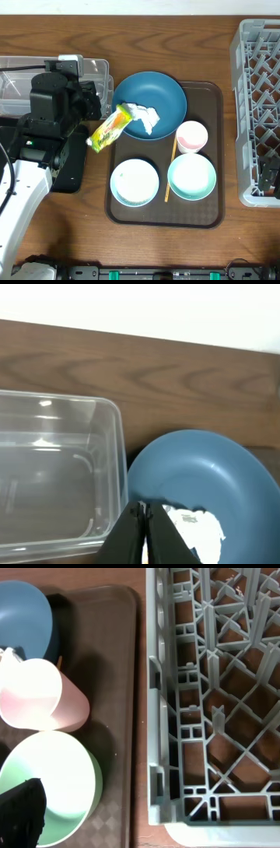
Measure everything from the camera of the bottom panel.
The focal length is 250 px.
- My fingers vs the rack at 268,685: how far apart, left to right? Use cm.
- Right by 11.6cm.
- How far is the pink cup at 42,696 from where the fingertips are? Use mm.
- Approx. 253mm.
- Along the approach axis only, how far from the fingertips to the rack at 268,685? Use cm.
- Approx. 19.7cm.
